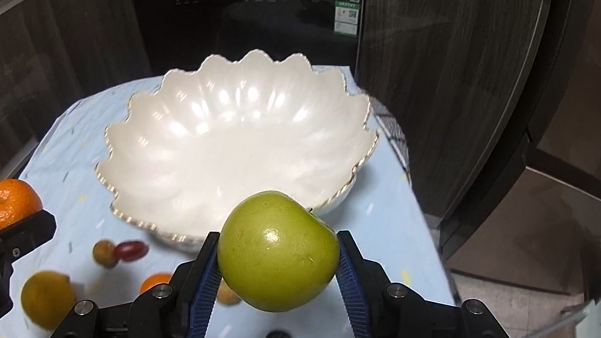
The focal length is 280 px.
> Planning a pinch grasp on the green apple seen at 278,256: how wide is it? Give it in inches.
1.7 in.
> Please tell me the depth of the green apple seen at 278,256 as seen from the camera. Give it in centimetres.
8.6 cm.
